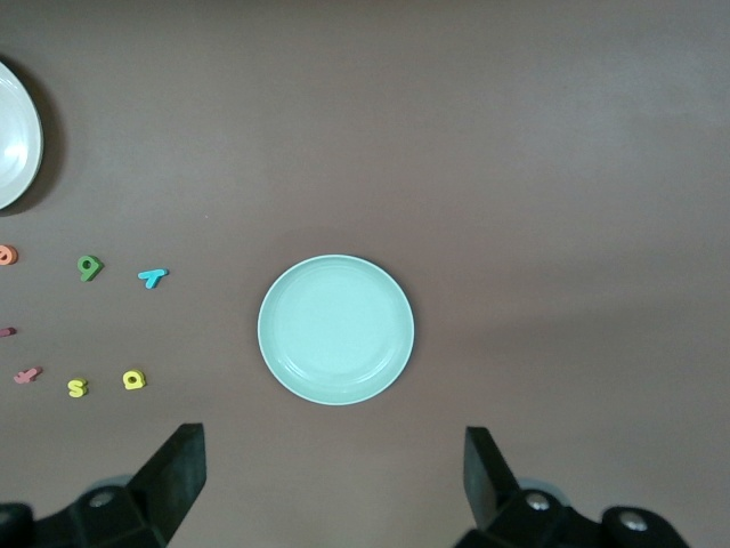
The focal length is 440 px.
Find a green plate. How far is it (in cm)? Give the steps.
Position in the image: (335, 329)
Edges: (257, 330), (414, 330)
Size in the image = 414 - 257 = 157 px
Real size ≈ 20.0 cm
Depth = focal length * real size / size in the image = 440 * 20.0 / 157 = 56.1 cm
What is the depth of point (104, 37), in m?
0.526
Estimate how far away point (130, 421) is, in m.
0.610
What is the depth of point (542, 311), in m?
0.582
